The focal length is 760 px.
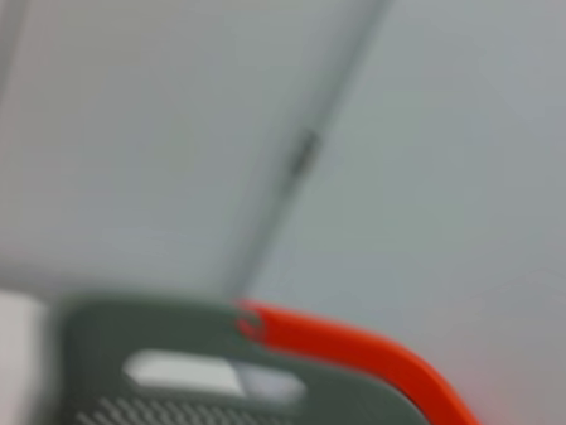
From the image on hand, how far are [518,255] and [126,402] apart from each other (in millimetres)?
255

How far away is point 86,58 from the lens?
592 millimetres

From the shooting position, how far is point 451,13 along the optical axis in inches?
22.72

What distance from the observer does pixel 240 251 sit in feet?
2.40

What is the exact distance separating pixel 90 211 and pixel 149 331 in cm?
28.6

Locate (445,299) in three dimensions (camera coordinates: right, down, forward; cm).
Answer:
(11.5, 6.1, 53.6)

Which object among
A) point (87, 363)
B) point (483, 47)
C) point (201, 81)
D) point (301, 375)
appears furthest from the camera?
point (201, 81)

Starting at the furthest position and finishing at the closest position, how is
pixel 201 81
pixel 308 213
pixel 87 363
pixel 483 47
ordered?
pixel 308 213 > pixel 201 81 > pixel 483 47 > pixel 87 363

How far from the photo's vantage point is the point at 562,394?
1.431 ft

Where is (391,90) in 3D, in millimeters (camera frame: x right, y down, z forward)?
(90, -101, 629)

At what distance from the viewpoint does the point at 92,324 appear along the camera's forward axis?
0.38 m

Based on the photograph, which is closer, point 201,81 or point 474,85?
point 474,85

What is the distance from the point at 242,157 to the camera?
67.8cm

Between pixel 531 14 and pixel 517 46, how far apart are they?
0.02 metres

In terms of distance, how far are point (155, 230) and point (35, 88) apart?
0.541ft

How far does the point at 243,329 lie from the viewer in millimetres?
437

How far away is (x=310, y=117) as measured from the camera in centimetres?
67.7

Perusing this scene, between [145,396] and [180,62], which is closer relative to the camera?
[145,396]

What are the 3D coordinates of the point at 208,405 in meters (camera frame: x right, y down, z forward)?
(-0.044, 0.115, 0.457)

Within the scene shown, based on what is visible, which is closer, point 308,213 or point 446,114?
point 446,114

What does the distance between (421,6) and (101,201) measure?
0.31m

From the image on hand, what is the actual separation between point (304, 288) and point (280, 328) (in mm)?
248

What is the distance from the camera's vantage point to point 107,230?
2.224 ft
